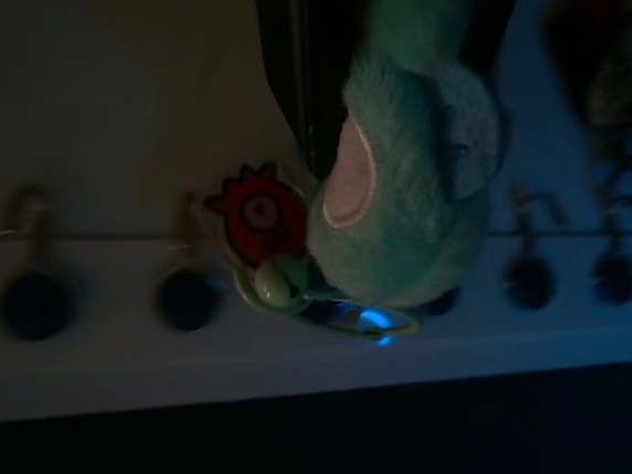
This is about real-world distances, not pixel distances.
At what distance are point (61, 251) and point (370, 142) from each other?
4.51 inches

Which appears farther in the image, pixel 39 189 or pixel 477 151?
pixel 39 189

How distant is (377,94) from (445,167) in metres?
0.014

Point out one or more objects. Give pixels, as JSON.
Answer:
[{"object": "little red charm", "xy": [253, 209]}]

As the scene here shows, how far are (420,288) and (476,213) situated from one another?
1.5cm

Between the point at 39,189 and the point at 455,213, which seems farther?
the point at 39,189

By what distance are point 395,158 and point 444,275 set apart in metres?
0.021

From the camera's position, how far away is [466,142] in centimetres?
6.1

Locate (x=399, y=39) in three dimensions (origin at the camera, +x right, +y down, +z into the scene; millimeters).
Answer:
(12, -28, 60)

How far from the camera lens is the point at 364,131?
63 millimetres

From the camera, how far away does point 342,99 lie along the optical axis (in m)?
0.067

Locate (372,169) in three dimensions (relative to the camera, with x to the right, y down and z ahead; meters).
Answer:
(0.008, -0.010, 0.064)

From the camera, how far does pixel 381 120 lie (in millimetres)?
62

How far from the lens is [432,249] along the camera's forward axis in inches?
2.62

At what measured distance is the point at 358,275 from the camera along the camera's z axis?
0.073 metres

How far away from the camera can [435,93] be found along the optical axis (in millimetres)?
61

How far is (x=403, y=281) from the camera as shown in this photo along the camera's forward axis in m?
0.071

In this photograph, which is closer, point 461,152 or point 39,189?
point 461,152
